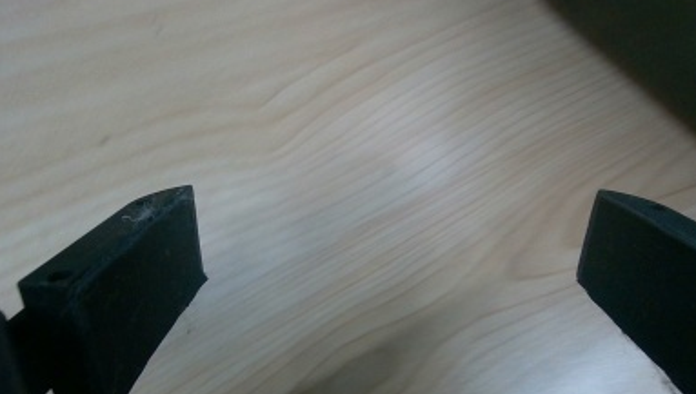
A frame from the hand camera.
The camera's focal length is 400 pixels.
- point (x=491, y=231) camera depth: 15.6 cm
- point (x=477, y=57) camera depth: 20.0 cm
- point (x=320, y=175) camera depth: 16.5 cm
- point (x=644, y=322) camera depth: 7.1 cm
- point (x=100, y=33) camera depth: 20.0 cm
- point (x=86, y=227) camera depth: 15.1 cm
